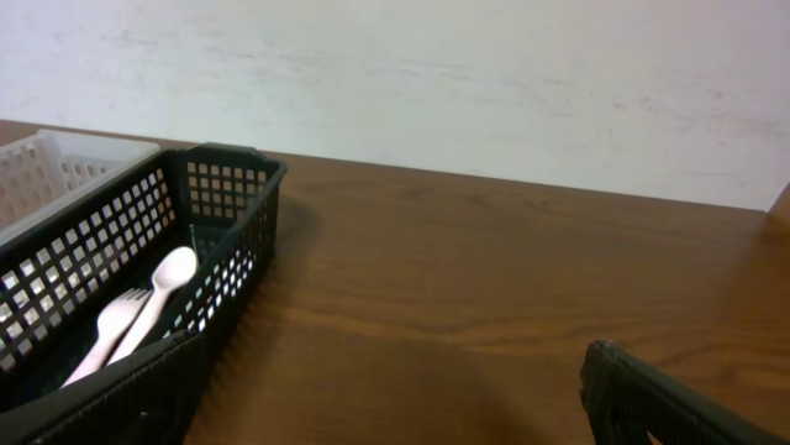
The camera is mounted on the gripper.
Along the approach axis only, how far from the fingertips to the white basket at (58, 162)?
I'd say 29.5 centimeters.
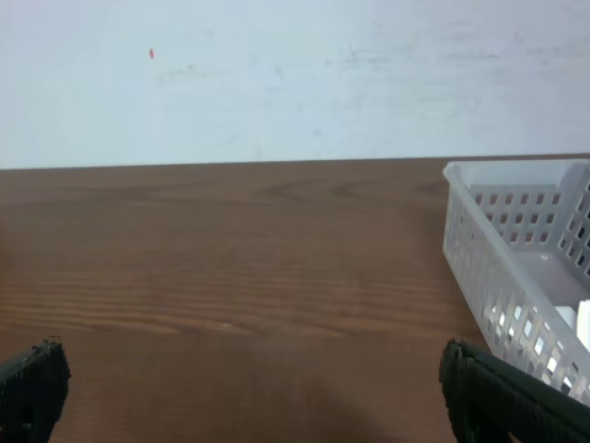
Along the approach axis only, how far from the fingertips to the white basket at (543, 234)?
I'd say 26.5 centimeters.
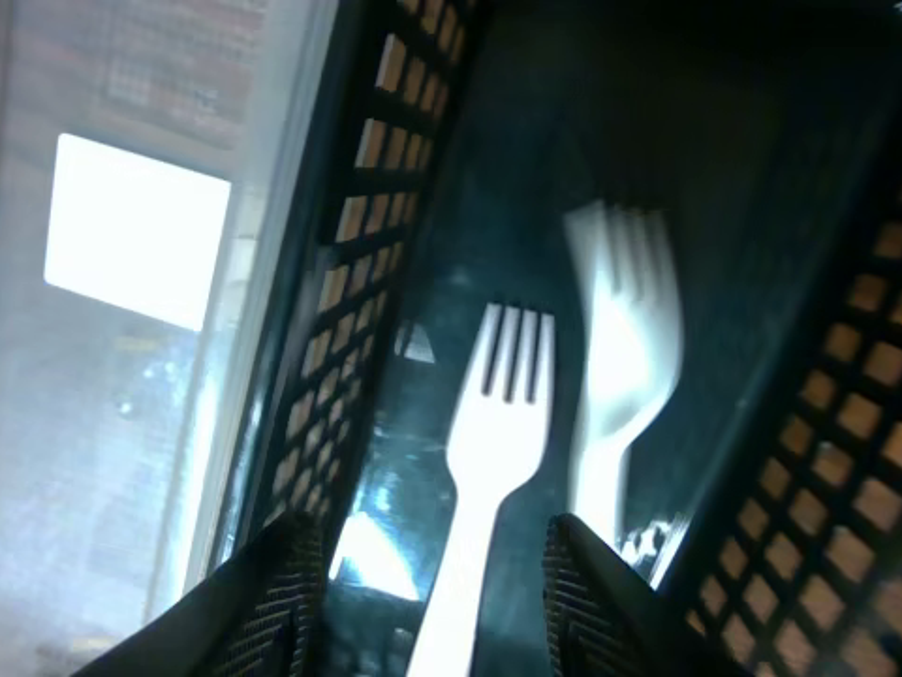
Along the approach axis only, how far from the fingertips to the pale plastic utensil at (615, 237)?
I'd say 8.3 centimeters.
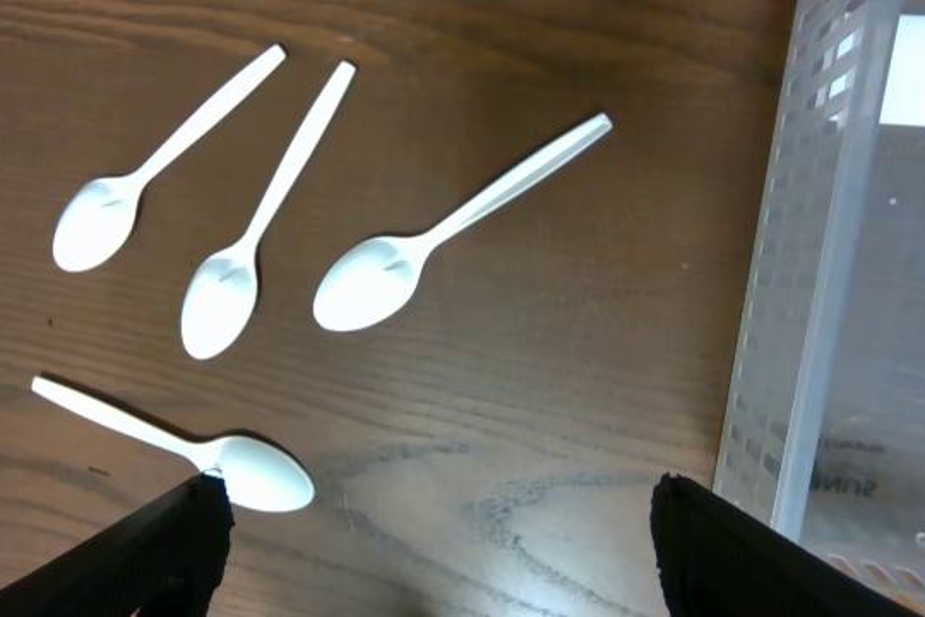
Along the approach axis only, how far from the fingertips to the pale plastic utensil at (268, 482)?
I'd say 15.0 centimeters.
